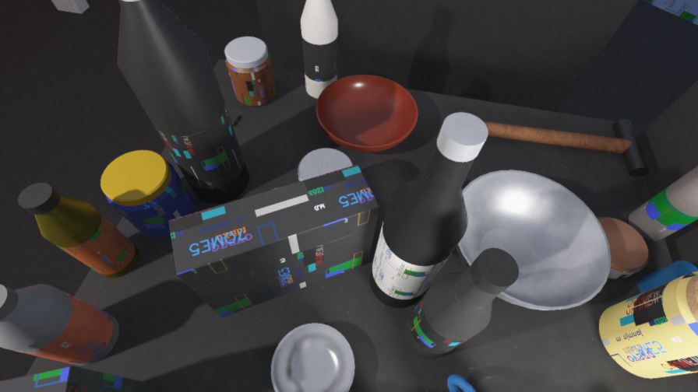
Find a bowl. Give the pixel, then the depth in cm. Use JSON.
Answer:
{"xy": [366, 113], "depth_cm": 65.7}

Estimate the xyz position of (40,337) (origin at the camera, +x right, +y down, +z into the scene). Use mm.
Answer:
(-289, 132, 335)

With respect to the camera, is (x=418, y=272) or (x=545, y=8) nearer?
(x=418, y=272)

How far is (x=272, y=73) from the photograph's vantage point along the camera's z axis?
2.082 ft

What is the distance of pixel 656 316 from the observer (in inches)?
14.90

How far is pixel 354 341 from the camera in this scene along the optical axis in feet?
1.471

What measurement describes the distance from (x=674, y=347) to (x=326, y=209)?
1.251 ft

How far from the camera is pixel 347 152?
2.003 feet

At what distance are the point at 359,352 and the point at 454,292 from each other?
0.190 metres

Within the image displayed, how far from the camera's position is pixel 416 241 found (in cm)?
31.3

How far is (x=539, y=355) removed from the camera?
0.447 meters

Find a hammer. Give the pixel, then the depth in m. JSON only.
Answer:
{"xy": [581, 141], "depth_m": 0.616}

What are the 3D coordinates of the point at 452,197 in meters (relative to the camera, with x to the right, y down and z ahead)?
(0.082, 0.001, 0.284)

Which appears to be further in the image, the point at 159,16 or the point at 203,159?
the point at 203,159

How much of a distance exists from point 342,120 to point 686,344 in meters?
0.533

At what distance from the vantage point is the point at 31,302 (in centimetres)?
33.0

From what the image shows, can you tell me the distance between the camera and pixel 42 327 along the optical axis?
335mm

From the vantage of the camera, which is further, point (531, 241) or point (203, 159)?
point (531, 241)

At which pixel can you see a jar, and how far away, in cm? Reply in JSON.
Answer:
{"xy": [250, 71], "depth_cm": 59.3}

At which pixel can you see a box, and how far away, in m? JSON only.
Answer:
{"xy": [276, 240], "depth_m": 0.347}

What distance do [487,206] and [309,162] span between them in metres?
0.275
